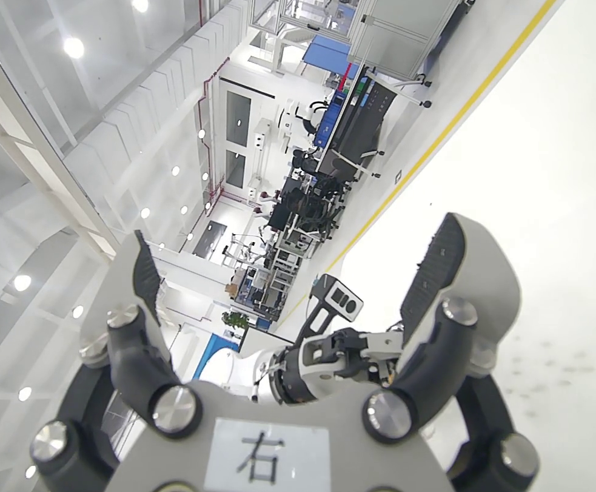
What's the depth of the surface at (63, 273) in this frame?
approx. 4.36 m
What's the additional depth of the surface at (205, 188) compared with the surface at (576, 149)?
approx. 7.10 m
Where along the depth axis is the surface at (134, 132), counting from the camera?
approx. 4.06 m
Guess how far the surface at (60, 434) is from the lens.
approx. 0.07 m
